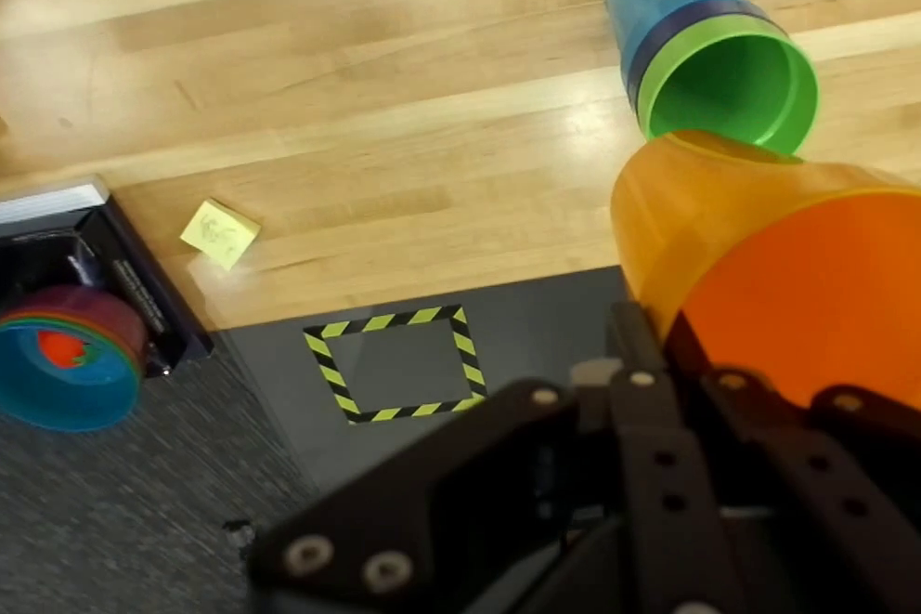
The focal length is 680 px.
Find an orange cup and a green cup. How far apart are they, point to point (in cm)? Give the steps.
Orange cup: at (844, 278), depth ≈ 21.7 cm
Green cup: at (748, 85), depth ≈ 38.6 cm
Difference across the image ≈ 11.2 cm
Depth difference = 38.6 - 21.7 = 16.9 cm
Straight-line distance = sqrt(difference across the image^2 + depth difference^2) = sqrt(11.2^2 + 16.9^2) = 20.3 cm
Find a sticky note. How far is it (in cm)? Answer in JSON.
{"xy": [220, 231], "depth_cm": 59.4}
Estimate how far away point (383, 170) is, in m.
0.584
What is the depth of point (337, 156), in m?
0.574
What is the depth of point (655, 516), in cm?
8.4
